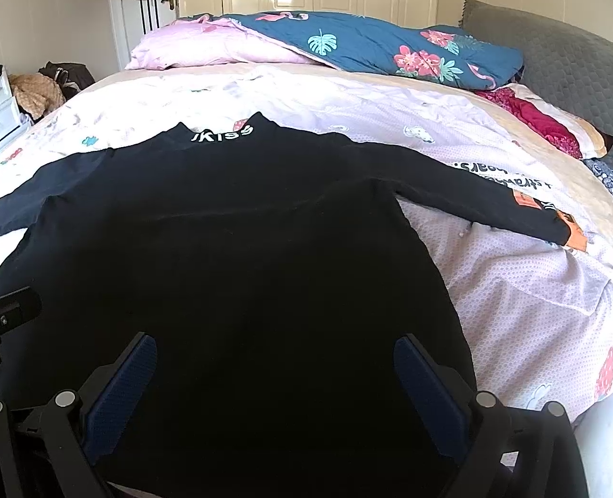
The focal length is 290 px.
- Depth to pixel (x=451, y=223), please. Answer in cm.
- 27.6cm
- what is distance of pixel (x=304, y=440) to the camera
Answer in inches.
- 5.1in
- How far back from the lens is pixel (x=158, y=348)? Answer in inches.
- 6.4in
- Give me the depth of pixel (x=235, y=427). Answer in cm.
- 13.2cm
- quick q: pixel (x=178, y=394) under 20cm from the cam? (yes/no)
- yes
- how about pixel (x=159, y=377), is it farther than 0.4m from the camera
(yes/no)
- no
